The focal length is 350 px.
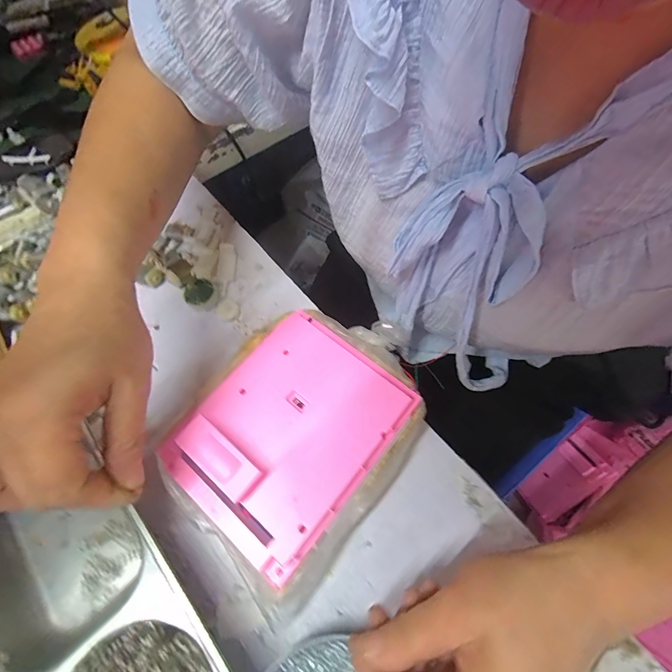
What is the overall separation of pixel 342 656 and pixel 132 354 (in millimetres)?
235

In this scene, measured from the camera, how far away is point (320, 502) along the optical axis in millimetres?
232

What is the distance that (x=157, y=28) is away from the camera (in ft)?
0.805

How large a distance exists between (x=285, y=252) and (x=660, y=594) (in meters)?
0.841

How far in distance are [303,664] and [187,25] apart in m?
0.423

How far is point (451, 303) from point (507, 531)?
0.604 feet

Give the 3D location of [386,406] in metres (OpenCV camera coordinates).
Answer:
(0.037, 0.053, 0.261)

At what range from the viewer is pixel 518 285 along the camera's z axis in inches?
9.19

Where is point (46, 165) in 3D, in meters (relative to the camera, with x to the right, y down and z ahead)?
(-0.375, -0.221, 0.449)

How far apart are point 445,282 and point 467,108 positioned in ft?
0.390

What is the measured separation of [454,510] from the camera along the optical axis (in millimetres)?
280

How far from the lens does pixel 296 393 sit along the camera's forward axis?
0.865ft

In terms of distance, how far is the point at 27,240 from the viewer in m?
0.387

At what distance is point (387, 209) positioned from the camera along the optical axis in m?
0.262

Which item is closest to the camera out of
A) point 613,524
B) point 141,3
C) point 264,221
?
point 613,524

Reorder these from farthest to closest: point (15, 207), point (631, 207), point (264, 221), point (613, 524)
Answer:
point (264, 221) > point (15, 207) > point (613, 524) > point (631, 207)

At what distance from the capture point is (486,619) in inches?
6.52

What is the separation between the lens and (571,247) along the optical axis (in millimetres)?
204

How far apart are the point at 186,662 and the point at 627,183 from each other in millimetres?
361

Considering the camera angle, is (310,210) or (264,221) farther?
(264,221)

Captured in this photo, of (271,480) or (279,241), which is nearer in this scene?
(271,480)

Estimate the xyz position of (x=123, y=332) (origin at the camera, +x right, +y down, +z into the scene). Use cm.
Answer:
(-11.5, -0.2, 18.8)

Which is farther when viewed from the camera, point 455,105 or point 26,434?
point 455,105
